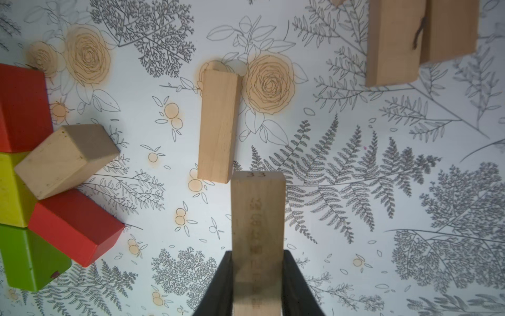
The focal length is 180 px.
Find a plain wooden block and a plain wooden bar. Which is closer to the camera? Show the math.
Plain wooden block: pixel (258, 189), depth ≈ 7.8 cm
Plain wooden bar: pixel (221, 83), depth ≈ 12.4 cm
Comparison: 7.8 < 12.4
Closer to the camera: plain wooden block
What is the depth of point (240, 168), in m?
0.150
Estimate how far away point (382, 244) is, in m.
0.152
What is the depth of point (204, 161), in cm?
13.7
